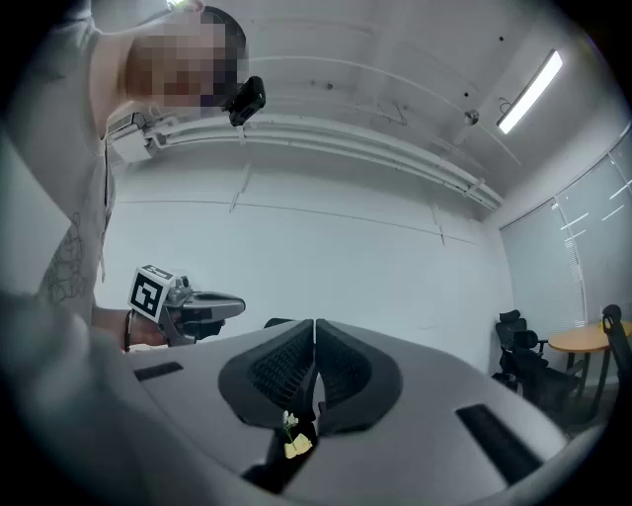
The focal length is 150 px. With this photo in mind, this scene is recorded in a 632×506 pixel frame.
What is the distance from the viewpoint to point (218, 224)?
116.7cm

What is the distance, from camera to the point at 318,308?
3.502 feet

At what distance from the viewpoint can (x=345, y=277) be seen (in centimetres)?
117.3

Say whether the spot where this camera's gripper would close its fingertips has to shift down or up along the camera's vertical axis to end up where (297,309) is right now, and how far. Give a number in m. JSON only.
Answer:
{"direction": "down", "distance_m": 0.372}

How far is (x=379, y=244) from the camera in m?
1.314

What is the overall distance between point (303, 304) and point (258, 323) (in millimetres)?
358

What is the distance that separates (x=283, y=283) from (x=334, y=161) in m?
1.460

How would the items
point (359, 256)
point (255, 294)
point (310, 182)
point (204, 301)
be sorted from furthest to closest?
point (310, 182), point (359, 256), point (255, 294), point (204, 301)

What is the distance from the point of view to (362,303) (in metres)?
1.126

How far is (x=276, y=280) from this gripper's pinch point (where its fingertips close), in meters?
1.041

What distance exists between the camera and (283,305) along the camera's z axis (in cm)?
103.9

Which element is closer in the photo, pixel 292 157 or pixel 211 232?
pixel 211 232

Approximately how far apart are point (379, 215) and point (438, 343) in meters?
1.394

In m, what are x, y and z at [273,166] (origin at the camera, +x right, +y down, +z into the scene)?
(-0.479, -0.920, 1.453)

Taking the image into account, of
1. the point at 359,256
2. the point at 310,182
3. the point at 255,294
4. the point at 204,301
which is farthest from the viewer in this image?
the point at 310,182

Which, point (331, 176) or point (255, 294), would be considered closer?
point (255, 294)

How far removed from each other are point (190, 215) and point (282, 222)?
0.937 m

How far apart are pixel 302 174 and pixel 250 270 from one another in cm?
108.7

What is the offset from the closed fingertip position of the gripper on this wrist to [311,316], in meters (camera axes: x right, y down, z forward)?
(-0.036, 0.424, 0.937)

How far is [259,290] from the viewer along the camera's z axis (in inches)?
41.29

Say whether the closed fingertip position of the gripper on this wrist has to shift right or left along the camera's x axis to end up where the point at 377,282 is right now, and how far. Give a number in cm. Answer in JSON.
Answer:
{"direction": "right", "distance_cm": 51.6}

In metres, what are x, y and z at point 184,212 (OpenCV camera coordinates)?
(-1.318, -0.383, 1.164)

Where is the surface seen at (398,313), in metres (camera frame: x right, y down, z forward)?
(0.691, 0.530, 1.131)

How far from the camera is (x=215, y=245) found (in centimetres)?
110.6

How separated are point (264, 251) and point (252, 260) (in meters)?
0.116

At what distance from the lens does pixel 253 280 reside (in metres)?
1.064

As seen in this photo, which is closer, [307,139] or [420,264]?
[307,139]
